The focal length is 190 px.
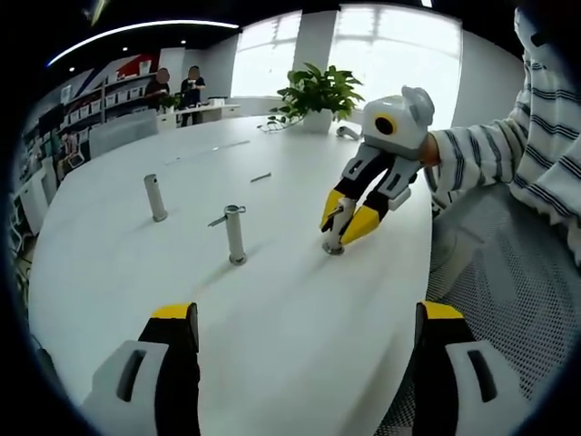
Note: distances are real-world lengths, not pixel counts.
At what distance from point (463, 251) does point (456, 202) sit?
0.410 feet

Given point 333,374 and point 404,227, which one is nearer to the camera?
point 333,374

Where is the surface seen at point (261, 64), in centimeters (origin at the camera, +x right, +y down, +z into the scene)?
(-76.5, -289.6, 261.6)

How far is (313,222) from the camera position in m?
0.269

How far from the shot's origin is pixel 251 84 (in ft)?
9.653

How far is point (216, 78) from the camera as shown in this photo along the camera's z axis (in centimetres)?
325.7

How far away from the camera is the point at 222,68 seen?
10.005 ft

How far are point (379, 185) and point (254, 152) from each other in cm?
39.8

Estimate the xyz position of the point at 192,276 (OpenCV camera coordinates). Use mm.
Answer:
(-112, 55, 165)

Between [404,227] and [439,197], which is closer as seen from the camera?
[404,227]

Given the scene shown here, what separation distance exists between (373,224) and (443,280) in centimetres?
15.0

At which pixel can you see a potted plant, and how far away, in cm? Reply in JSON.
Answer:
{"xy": [318, 91], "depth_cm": 71.8}

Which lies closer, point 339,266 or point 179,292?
point 179,292

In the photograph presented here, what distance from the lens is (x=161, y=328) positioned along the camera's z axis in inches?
2.40

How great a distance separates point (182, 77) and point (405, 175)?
561.9 cm

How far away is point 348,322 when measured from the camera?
15.3cm

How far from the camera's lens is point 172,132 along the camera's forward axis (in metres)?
0.725

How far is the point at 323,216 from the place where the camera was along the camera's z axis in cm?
21.8
